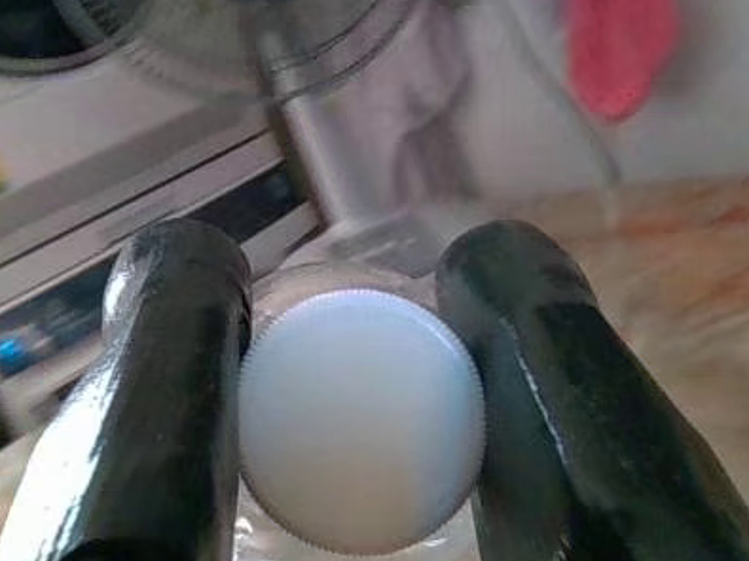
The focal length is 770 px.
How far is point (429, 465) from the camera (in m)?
0.08
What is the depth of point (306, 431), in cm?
7.9
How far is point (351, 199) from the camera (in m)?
0.81
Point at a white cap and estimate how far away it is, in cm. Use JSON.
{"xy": [361, 421], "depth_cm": 7.8}
